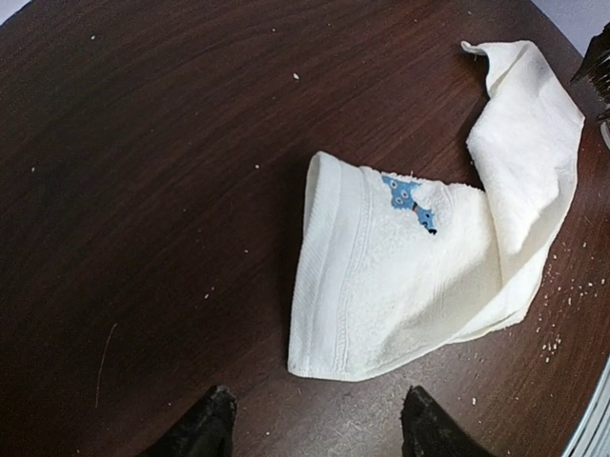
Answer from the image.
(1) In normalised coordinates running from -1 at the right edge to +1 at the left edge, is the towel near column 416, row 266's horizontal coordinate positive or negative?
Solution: Negative.
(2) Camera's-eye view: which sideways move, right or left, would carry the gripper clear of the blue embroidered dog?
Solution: Left.
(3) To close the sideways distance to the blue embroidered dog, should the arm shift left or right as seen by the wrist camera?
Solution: Right.
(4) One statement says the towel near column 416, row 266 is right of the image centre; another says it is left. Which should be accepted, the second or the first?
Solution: The first.
